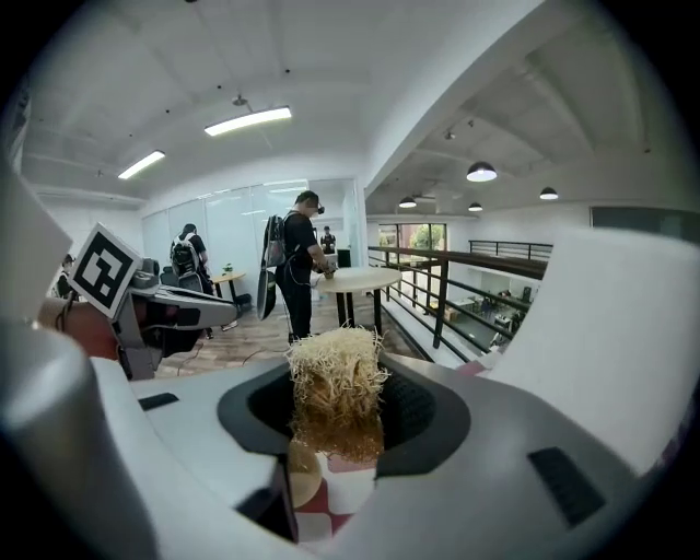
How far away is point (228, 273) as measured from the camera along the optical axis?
8.240 feet

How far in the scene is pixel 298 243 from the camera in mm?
1297

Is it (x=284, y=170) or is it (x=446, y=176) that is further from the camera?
(x=446, y=176)

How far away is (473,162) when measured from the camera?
369.6 centimetres

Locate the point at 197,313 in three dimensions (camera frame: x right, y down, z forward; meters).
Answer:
(-0.161, 0.042, 0.142)

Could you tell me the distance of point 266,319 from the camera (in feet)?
8.458

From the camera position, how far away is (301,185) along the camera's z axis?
293.4cm

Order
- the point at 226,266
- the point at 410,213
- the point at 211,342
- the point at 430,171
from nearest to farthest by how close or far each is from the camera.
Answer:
1. the point at 211,342
2. the point at 226,266
3. the point at 430,171
4. the point at 410,213

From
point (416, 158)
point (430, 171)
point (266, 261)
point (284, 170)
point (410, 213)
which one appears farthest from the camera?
point (410, 213)

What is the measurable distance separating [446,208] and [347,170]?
4045 mm

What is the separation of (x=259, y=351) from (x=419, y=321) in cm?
188.1

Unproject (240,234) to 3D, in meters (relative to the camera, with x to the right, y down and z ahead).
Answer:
(-2.117, -0.798, 2.950)

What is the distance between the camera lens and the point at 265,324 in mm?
2424

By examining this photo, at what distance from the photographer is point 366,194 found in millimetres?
3349

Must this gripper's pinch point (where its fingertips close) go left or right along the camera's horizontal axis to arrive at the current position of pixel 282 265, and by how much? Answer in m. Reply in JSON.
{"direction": "left", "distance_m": 0.515}

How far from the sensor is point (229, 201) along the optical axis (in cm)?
277.8

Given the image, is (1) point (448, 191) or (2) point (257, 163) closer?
(2) point (257, 163)

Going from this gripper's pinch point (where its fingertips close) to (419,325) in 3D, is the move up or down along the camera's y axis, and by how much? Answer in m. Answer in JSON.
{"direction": "down", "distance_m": 0.561}

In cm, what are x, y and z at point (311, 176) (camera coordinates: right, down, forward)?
(-66.4, -187.5, 287.6)

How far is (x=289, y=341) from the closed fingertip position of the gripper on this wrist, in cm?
192.2

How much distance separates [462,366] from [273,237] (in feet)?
4.508

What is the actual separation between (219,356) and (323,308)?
177.1 cm

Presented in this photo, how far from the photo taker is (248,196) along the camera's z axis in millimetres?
2826

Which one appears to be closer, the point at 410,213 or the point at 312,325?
the point at 312,325

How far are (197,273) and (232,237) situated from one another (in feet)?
4.898

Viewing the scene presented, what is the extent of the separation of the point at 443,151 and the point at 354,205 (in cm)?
307.6

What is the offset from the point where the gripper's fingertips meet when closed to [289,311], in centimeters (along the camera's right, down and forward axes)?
(-50.8, 28.1, 133.9)
